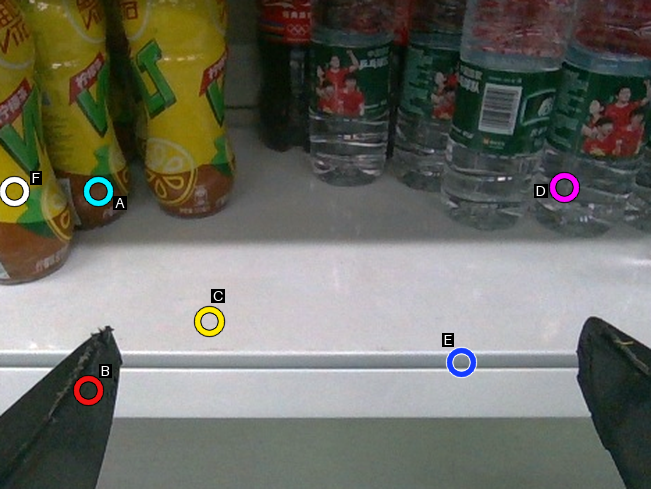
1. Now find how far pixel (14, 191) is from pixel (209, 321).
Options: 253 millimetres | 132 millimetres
132 millimetres
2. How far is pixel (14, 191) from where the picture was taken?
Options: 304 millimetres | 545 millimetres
304 millimetres
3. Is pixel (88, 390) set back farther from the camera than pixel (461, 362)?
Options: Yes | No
No
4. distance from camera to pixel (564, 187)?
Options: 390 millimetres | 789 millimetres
390 millimetres
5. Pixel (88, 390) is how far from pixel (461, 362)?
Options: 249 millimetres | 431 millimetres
249 millimetres
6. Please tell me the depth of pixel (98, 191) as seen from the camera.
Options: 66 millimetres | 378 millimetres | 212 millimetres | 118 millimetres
378 millimetres
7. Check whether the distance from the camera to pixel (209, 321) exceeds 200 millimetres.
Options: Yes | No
Yes
